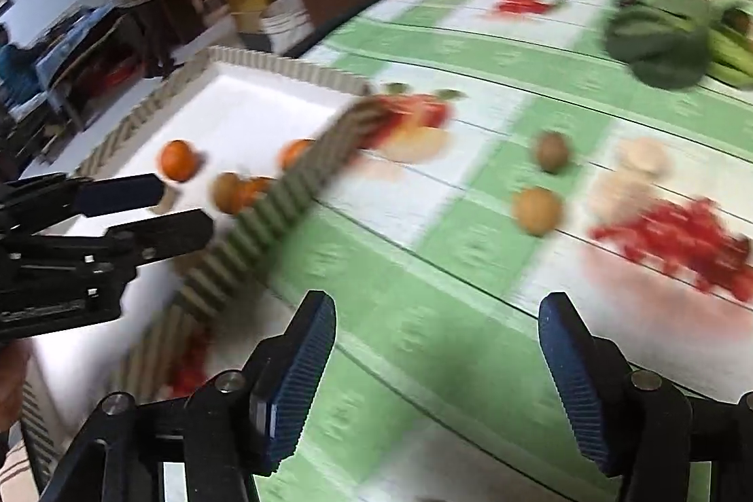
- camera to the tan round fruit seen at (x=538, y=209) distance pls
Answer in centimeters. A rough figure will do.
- 19 centimeters
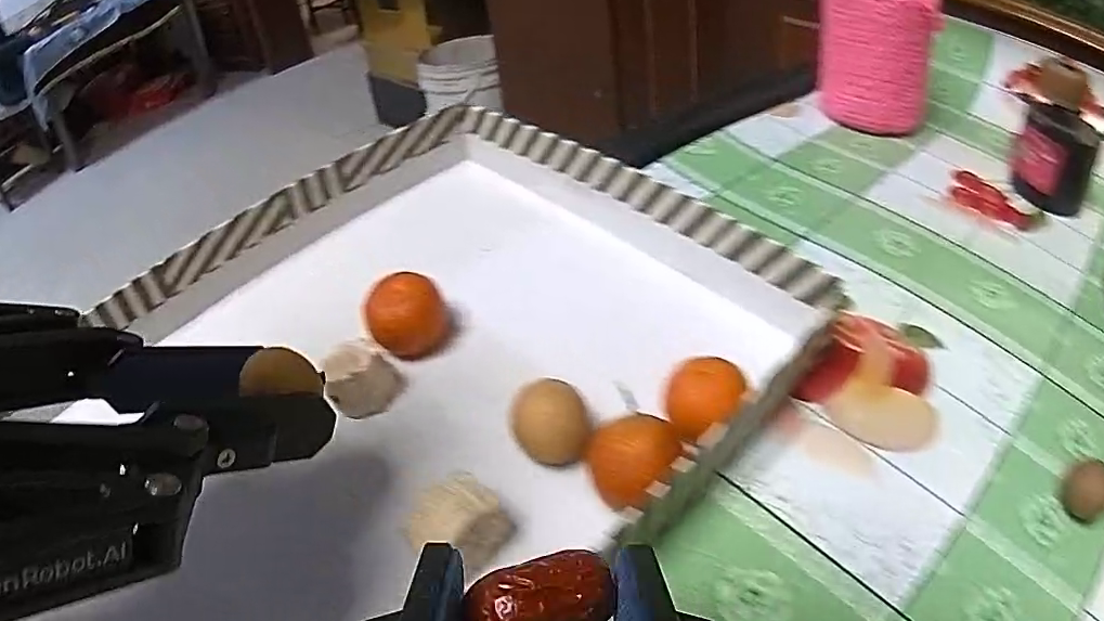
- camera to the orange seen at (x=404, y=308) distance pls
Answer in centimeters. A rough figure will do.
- 24 centimeters
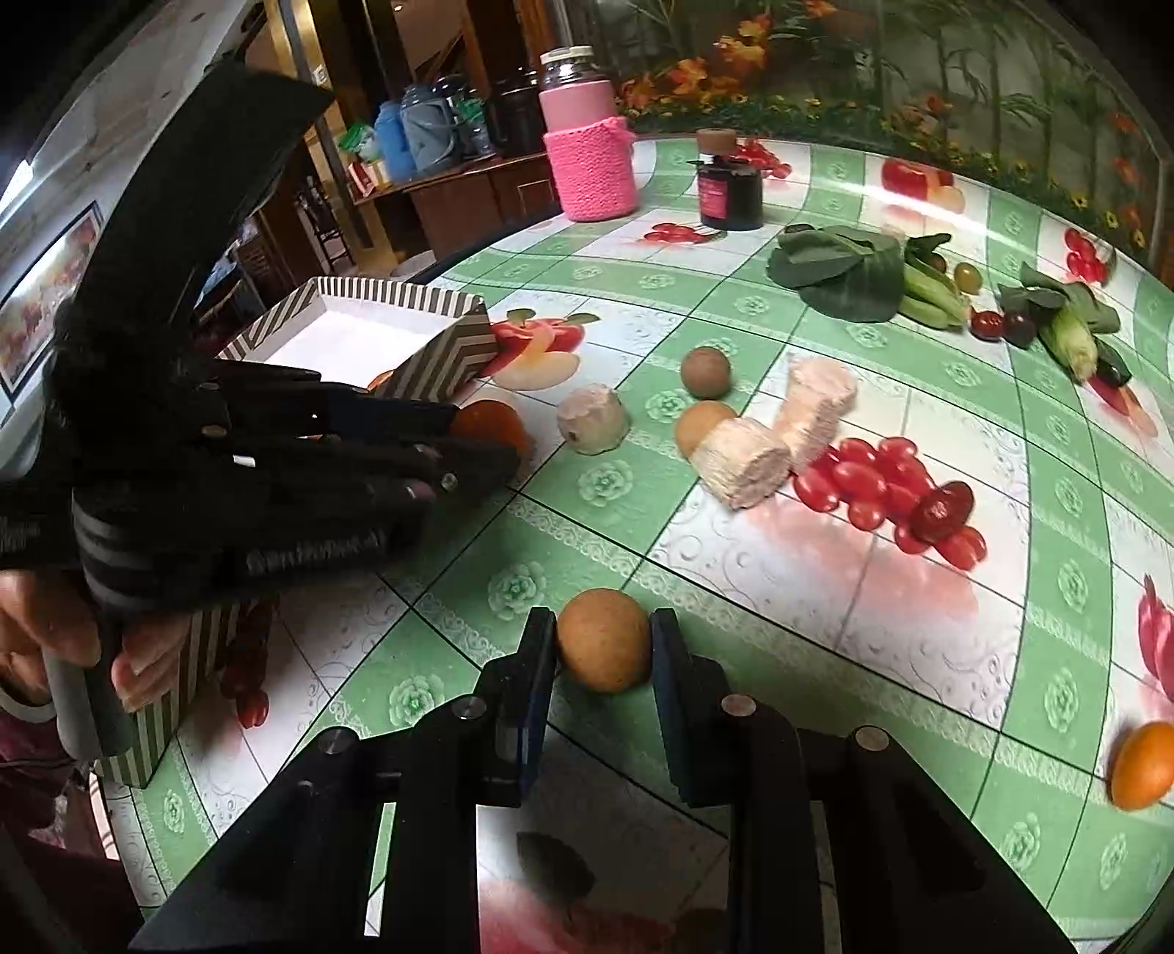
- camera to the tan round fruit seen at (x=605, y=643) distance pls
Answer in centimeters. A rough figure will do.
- 11 centimeters
